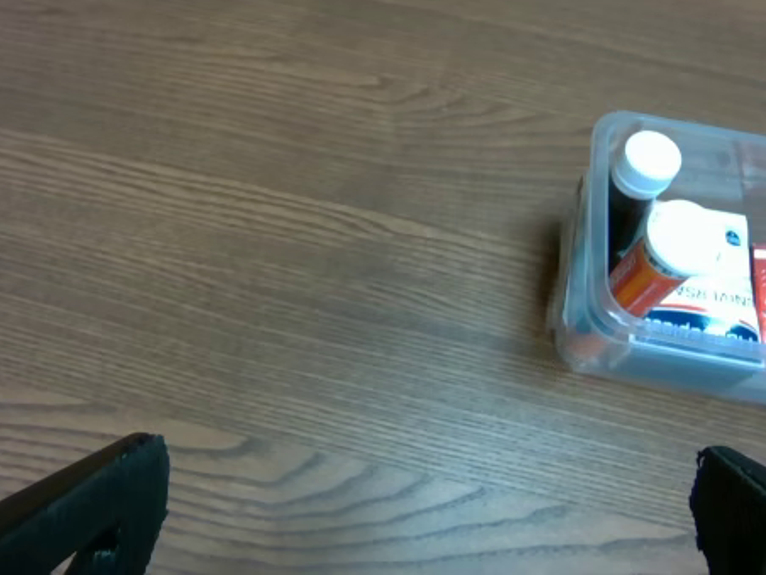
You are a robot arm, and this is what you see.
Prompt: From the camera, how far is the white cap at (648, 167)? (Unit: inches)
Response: 10.7

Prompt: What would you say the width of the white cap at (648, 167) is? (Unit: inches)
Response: 1.0

